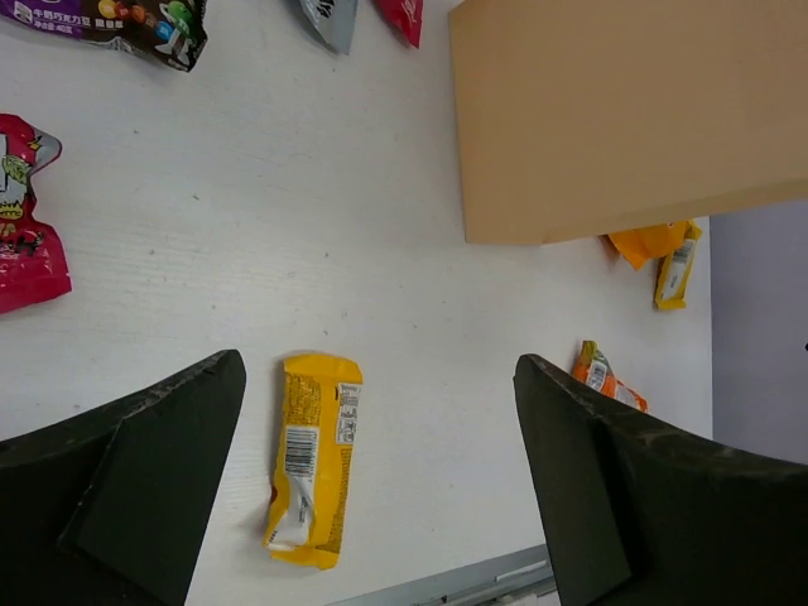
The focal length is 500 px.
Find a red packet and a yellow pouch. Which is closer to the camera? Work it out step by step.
Red packet: pixel (34, 277), depth ≈ 24.0 cm
Yellow pouch: pixel (323, 384), depth ≈ 32.8 cm
Compare the depths: 24.0 < 32.8
Closer to the camera: red packet
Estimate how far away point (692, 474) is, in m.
0.061
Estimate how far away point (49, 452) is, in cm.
7.3
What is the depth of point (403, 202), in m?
0.398
